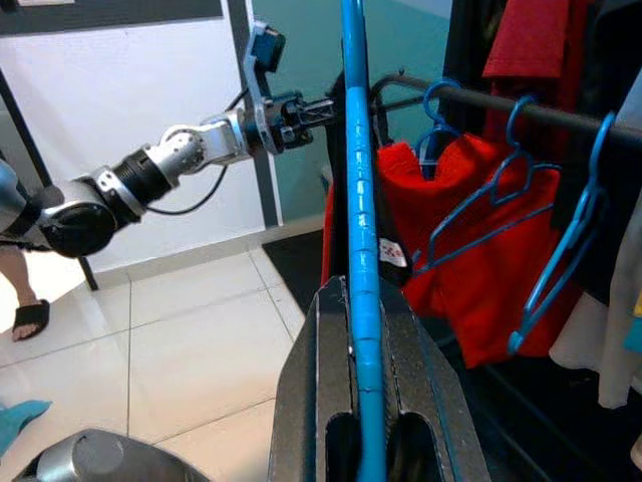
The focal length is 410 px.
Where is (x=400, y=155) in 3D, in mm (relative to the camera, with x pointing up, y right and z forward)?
(112, 127, 593)

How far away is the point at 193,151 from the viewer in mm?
439

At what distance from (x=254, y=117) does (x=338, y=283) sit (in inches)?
14.84

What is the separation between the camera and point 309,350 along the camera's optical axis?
75 mm

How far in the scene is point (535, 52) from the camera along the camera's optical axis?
0.489 meters

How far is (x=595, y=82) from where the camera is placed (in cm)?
42.5

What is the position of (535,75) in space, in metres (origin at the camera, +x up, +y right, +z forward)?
(0.192, 0.274, 0.495)

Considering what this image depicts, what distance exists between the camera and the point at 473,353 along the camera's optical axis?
0.662 metres

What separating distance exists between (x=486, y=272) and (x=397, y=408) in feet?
1.955

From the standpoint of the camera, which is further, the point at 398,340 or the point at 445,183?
the point at 445,183

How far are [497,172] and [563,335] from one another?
10.42 inches

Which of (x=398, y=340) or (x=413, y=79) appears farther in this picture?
(x=413, y=79)

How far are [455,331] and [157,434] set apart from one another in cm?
80.9

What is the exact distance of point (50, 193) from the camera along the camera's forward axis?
1.276 ft

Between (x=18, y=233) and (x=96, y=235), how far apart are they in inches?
2.49

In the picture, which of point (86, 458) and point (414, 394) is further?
point (86, 458)

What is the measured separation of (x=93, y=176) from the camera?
0.417 m

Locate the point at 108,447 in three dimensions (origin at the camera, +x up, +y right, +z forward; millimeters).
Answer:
(-244, -231, 452)

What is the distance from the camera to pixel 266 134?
1.435ft

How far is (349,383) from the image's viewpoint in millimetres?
68

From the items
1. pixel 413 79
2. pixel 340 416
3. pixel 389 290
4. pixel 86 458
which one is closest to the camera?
pixel 340 416

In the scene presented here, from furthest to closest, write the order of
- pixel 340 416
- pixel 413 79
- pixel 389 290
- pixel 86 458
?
1. pixel 413 79
2. pixel 86 458
3. pixel 389 290
4. pixel 340 416
